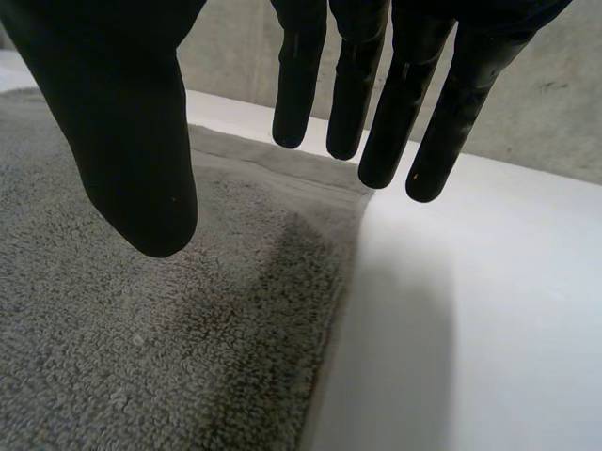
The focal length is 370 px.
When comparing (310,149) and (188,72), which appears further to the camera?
(188,72)

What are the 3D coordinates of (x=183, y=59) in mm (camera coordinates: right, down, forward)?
(-195, -279, 632)

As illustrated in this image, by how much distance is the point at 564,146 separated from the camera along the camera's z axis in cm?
49.2

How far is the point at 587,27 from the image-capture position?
43.9cm

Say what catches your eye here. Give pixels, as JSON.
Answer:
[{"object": "towel", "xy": [169, 330]}]

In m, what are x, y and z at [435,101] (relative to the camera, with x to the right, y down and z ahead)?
(0.196, -0.173, 0.526)

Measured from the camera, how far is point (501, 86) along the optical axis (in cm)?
49.3

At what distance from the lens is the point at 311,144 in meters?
0.482

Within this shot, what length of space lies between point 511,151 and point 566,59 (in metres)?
0.124

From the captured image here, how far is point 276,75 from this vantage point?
1.933 feet

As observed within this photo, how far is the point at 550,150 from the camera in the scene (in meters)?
0.499

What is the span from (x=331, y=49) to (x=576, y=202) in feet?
1.247

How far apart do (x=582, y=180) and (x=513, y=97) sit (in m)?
0.149

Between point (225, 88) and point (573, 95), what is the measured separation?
1.654 feet

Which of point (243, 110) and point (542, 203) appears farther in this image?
point (243, 110)

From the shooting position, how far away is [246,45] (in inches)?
23.07

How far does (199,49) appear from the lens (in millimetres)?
614
